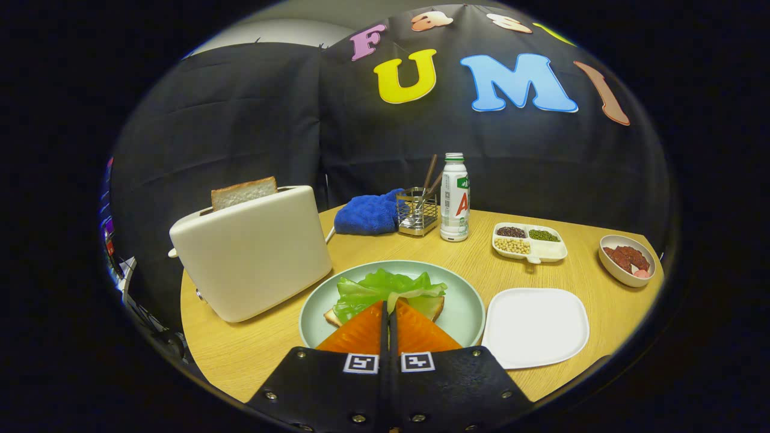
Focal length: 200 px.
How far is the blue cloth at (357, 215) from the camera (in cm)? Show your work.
Actual size ≈ 15.9 cm
Endpoints: (335, 218), (396, 210)
Apparent size = sqrt((396 - 335)^2 + (218 - 210)^2) = 62 px
Distance = focal length * actual size / apparent size = 200 * 15.9 / 62 = 51.3 cm
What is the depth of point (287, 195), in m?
0.226
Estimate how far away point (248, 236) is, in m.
0.187
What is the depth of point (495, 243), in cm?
34.5
